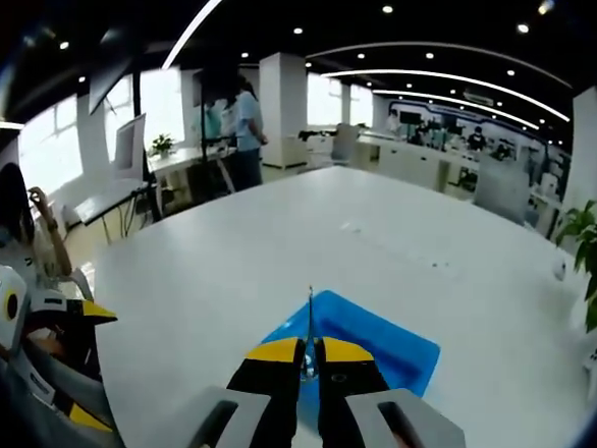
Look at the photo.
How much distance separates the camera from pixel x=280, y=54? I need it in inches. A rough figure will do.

113

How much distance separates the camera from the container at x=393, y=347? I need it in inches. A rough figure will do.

8

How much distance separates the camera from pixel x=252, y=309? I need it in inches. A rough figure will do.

12

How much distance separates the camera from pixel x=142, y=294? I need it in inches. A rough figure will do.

12

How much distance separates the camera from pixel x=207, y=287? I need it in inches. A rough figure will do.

14

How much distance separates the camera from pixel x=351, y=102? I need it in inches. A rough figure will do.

197

